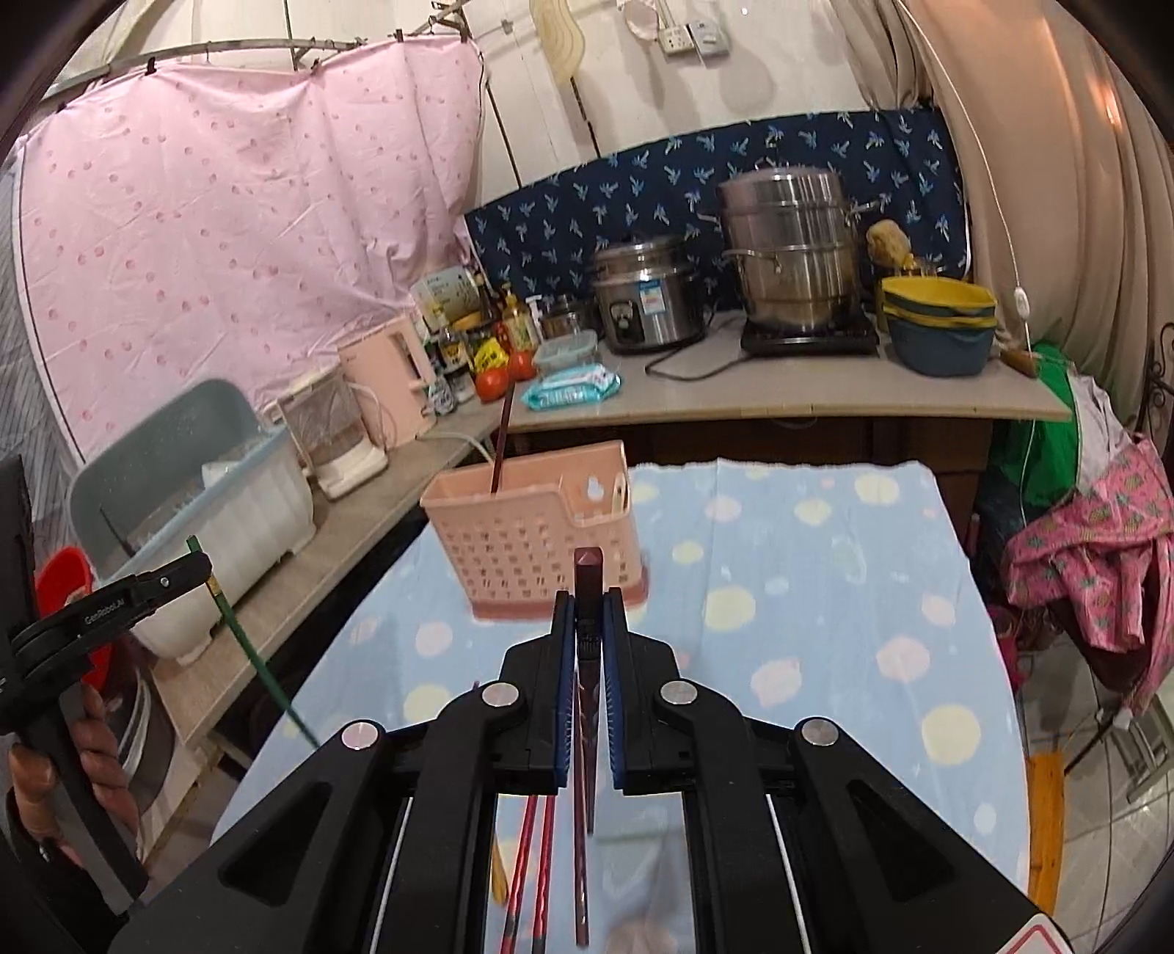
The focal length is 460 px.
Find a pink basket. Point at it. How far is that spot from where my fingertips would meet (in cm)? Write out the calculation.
Where the fingertips would meet: at (593, 619), depth ≈ 12.9 cm
Pink basket: at (511, 544), depth ≈ 40.2 cm
Forward = object depth - fingertip depth = 40.2 - 12.9 = 27.3 cm
Right of the fingertips ≈ -7.1 cm
Down from the fingertips ≈ 0.9 cm
Straight-line distance = sqrt(forward^2 + right^2 + down^2) = sqrt(27.3^2 + (-7.1)^2 + 0.9^2) = 28.2 cm
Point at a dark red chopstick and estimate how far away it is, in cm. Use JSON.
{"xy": [519, 859], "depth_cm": 23.9}
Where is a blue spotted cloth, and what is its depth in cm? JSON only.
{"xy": [540, 236], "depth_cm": 121.9}
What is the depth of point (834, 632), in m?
0.338
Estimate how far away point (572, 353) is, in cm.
96.1
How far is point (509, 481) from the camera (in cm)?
43.9
